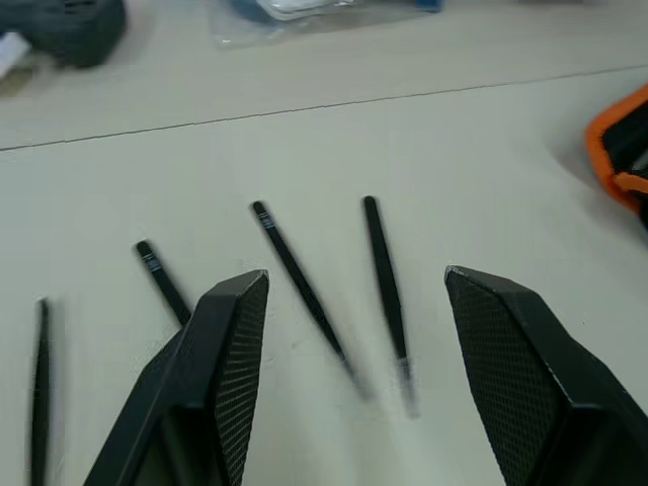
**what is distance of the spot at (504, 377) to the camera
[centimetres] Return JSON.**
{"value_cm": 7.1}

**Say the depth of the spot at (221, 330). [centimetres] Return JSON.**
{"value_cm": 6.6}

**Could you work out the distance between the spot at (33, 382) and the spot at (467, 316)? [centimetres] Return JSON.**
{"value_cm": 17.6}

